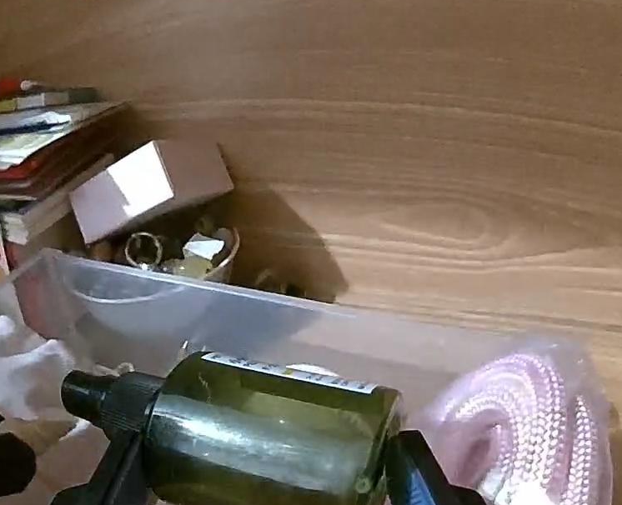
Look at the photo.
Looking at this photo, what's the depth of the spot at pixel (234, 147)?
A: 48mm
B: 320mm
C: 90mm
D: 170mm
B: 320mm

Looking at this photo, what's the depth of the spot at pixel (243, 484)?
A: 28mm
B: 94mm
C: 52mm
B: 94mm

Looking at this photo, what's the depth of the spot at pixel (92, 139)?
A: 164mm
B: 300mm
B: 300mm

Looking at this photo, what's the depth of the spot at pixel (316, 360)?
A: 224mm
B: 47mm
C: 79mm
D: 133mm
A: 224mm

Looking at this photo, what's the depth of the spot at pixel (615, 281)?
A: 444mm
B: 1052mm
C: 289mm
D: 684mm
C: 289mm

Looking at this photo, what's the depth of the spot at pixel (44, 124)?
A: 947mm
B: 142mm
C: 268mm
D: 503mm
C: 268mm

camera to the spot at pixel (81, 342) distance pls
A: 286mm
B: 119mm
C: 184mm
A: 286mm

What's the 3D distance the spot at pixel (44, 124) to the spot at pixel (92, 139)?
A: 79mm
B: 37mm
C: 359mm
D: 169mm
B: 37mm

